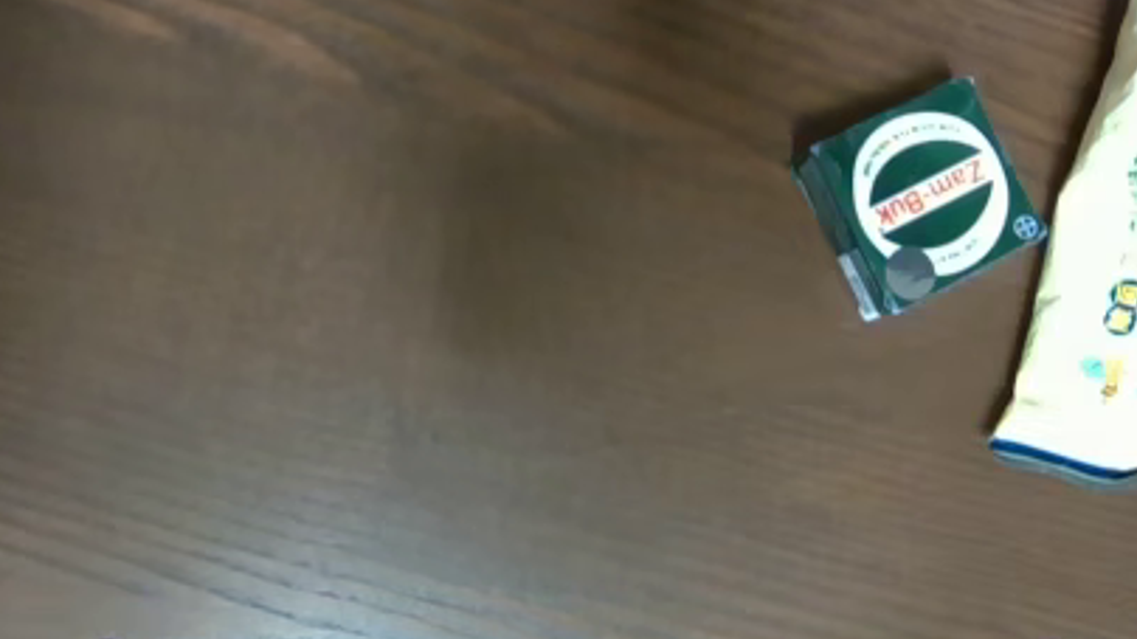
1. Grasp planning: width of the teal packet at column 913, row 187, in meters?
It measures about 0.065m.
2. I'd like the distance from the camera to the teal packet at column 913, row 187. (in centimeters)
30.4cm or so.
